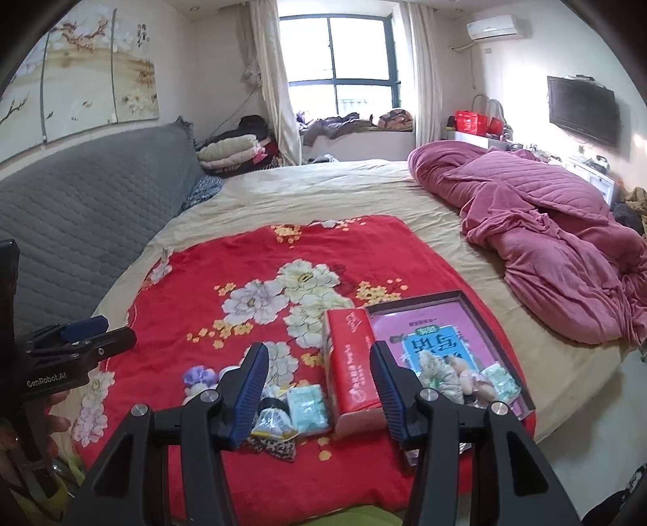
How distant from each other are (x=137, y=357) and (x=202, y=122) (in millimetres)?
2670

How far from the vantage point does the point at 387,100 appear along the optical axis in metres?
2.84

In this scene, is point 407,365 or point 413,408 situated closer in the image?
point 413,408

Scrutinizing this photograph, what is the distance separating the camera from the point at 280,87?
193.7cm

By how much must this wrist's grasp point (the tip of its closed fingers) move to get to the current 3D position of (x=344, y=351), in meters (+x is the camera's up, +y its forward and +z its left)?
(-0.057, 0.200, -0.031)

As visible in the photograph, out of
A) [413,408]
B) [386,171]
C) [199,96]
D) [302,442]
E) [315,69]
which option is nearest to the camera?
[413,408]

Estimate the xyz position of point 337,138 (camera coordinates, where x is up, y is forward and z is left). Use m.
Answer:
(1.715, 2.591, -0.198)

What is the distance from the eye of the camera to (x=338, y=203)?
1012 millimetres

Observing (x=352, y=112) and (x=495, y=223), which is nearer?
(x=495, y=223)

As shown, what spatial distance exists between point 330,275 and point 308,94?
334.6cm

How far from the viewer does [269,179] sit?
58.67 inches

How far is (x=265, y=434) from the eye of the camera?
0.911 feet

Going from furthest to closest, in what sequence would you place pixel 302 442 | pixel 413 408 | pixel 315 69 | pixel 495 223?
pixel 315 69 > pixel 495 223 > pixel 302 442 > pixel 413 408

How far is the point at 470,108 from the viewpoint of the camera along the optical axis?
2.24 meters

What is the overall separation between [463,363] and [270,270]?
0.51 metres

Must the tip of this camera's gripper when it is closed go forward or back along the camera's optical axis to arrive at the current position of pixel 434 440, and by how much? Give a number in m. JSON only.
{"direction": "back", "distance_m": 0.072}

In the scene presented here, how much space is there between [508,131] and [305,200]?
2.62m

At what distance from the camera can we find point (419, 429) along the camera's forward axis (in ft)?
0.22

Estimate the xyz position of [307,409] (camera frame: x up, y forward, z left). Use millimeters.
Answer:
(-178, 318, 19)

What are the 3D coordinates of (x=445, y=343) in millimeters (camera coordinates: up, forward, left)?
(-111, 407, -230)

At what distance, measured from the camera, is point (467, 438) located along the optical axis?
63 millimetres

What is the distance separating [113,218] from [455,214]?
1.41m

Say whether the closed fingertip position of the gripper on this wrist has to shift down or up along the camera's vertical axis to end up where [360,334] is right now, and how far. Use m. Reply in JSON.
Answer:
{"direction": "down", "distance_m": 0.037}

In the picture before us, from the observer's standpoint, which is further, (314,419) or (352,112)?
(352,112)

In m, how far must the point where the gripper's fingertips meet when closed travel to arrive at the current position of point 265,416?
0.23

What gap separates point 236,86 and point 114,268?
2.52 metres

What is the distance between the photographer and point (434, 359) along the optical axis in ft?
1.02
